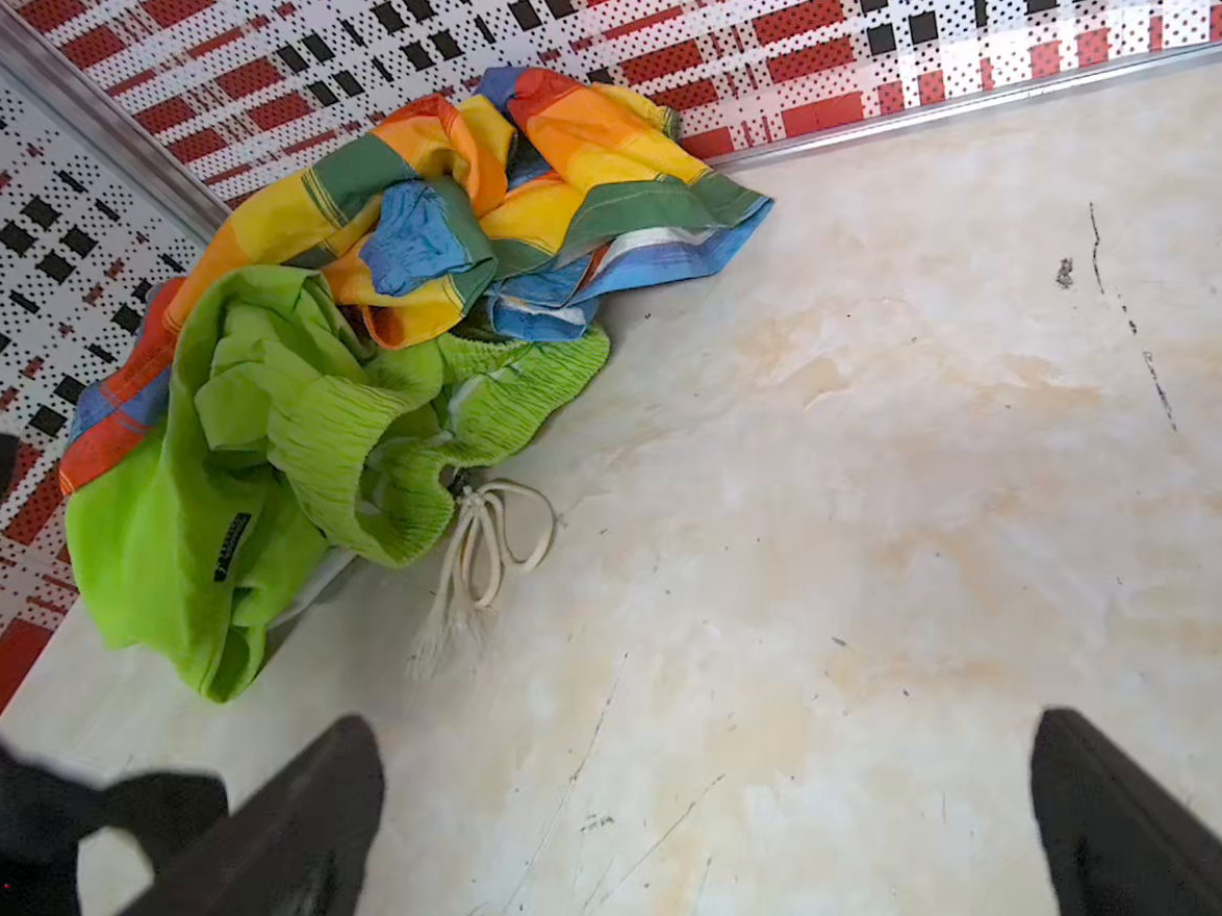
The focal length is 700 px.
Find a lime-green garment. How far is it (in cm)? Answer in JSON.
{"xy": [309, 438], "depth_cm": 35.5}
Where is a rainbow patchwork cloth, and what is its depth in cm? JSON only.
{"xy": [510, 204], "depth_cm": 46.5}
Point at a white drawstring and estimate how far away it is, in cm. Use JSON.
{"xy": [483, 508], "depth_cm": 42.6}
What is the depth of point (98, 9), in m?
0.58
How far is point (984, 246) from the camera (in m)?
0.41
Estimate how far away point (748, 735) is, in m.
0.30
